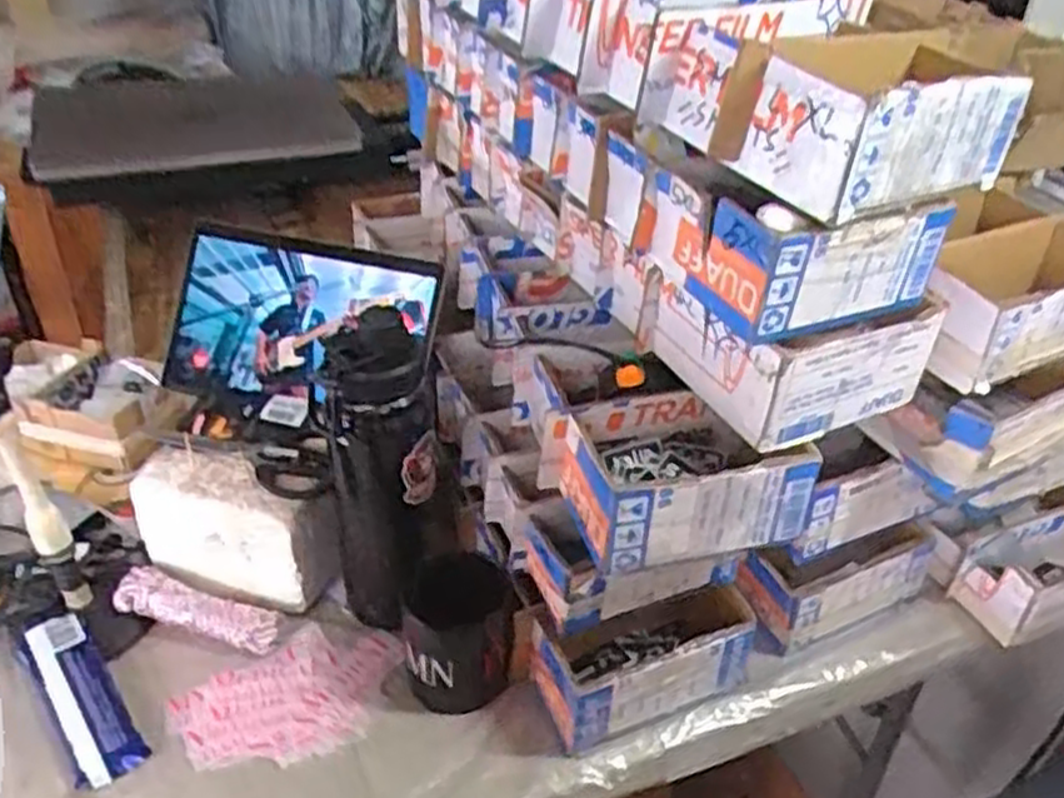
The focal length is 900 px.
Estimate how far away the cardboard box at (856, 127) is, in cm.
54.9
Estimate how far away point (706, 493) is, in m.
0.59
